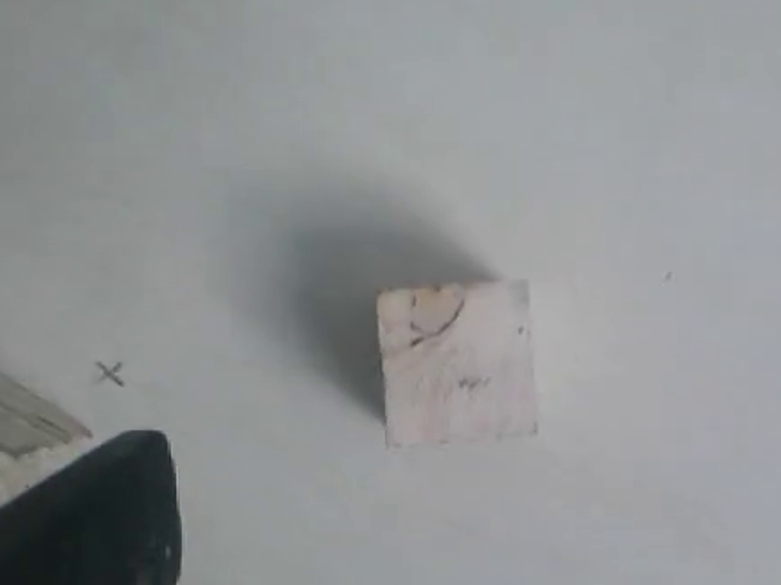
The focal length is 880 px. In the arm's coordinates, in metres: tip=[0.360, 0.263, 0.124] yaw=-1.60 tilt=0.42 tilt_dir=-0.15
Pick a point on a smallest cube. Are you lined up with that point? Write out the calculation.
Smallest cube: at (459, 360)
Where the gripper would land: (484, 399)
Offset right in the image ≈ -0.006 m
Offset up in the image ≈ 0.010 m
Image right, in the arm's axes = (cos(yaw), sin(yaw)) = (cos(-1.60), sin(-1.60)) = (-0.029, -1.000)
Image up, in the arm's axes = (-sin(yaw), cos(yaw)) = (1.000, -0.029)
Move = offset right × image right + offset up × image up = -0.006 × (-0.029, -1.000) + 0.010 × (1.000, -0.029) = (0.010, 0.006) m
Goal = tip + move = (0.360, 0.263) + (0.010, 0.006) = (0.370, 0.269) m
Distance to move = √(0.010² + 0.006²) = 0.012 m
Lined up (within 0.02 m)? 0.012 < 0.02, so yes
